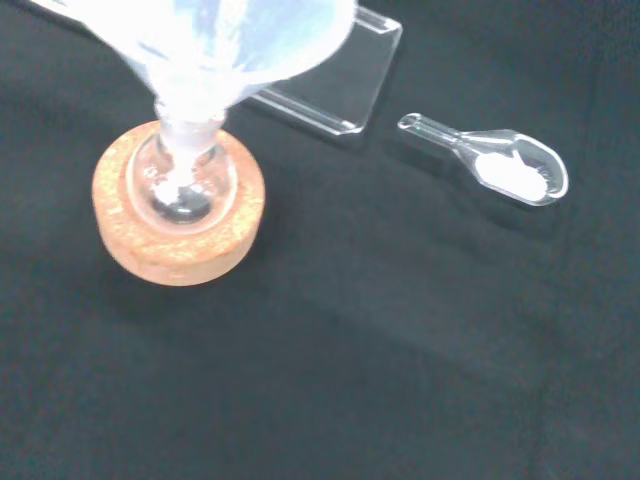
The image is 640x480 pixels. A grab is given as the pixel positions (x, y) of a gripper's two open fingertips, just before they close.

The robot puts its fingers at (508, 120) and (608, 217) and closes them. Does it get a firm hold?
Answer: No

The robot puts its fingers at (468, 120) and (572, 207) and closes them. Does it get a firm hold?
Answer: Yes

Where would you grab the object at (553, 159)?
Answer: [[508, 198], [519, 129]]

